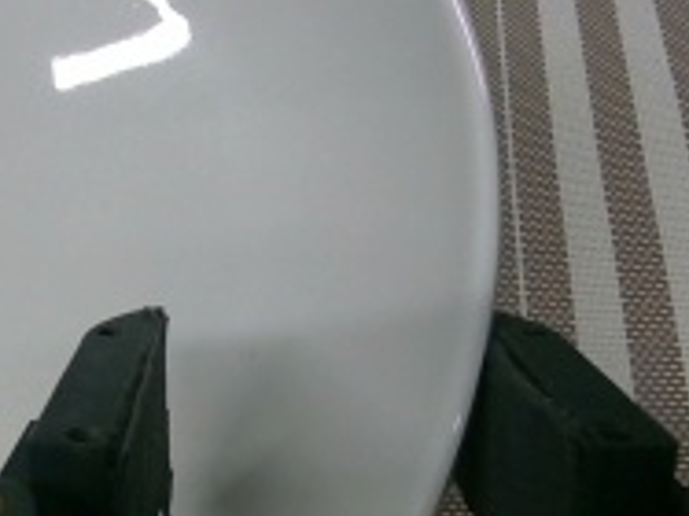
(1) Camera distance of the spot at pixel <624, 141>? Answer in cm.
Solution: 23.9 centimeters
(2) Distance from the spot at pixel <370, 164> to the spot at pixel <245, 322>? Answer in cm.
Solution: 2.5 centimeters
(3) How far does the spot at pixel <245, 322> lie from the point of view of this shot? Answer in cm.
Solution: 10.2 centimeters
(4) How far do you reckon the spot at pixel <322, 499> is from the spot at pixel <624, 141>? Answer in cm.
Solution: 18.1 centimeters
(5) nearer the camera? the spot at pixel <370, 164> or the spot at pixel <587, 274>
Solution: the spot at pixel <370, 164>
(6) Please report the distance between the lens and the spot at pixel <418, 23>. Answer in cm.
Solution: 10.2 centimeters
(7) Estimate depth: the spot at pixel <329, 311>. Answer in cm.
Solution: 9.6 centimeters
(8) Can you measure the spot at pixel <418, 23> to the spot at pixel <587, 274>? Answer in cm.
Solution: 12.9 centimeters
